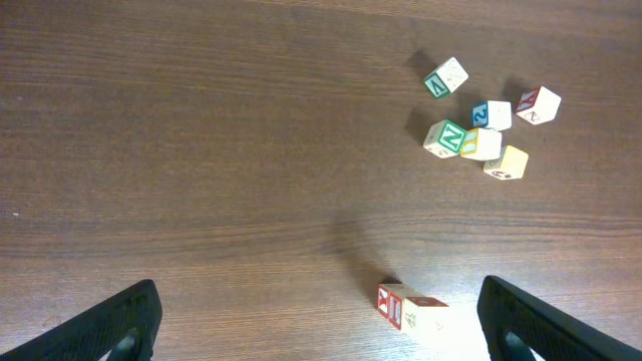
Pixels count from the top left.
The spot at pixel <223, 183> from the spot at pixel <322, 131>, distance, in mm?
About 118 millimeters
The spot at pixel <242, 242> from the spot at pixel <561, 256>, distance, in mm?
About 398 millimeters
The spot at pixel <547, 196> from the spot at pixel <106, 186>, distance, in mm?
About 507 millimeters
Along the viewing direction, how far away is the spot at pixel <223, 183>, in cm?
About 33.2 centimeters
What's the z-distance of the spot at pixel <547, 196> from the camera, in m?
About 0.414 meters
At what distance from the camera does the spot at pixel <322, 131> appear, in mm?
About 357 millimeters
